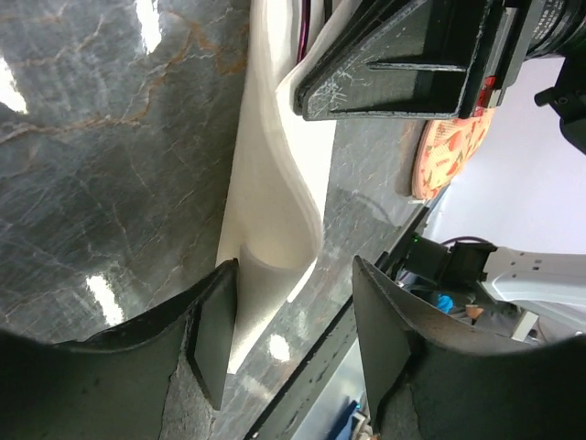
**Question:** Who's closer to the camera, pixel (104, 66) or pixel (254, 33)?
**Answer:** pixel (104, 66)

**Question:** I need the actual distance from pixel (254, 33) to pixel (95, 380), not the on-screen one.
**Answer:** 5.3 in

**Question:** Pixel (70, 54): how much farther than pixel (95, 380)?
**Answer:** 1.6 in

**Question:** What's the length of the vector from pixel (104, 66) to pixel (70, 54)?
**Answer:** 0.4 in

